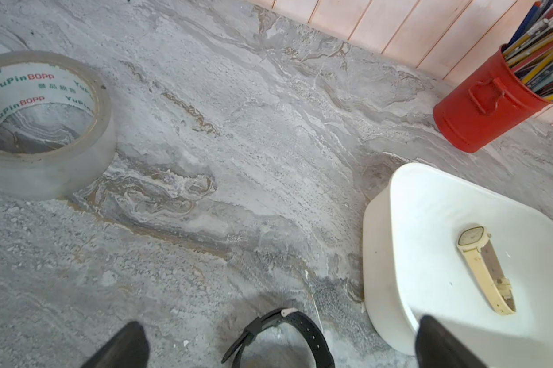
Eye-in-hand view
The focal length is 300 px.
To touch the tape roll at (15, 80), the robot must shift its gripper 0.20 m left, 0.04 m up and 0.17 m forward.
Along the gripper's pointing direction, the cream watch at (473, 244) lies ahead of the fingertips by 0.19 m.
The left/right gap between the gripper fingers and the cream watch measures 0.21 m right.
